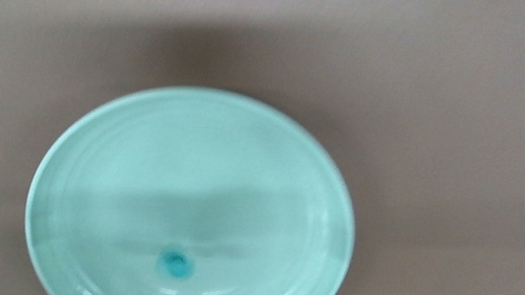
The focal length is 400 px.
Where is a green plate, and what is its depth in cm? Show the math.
Pixel: (184, 204)
Edge pixels: (28, 193), (350, 257)
Apparent size = √((350 - 28)² + (257 - 193)²) = 328 px
Real size ≈ 19.5 cm
Depth = focal length × real size / apparent size = 400 × 19.5 / 328 = 23.8 cm
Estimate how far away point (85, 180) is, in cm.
24.7
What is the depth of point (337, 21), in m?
0.210
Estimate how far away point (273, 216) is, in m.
0.255
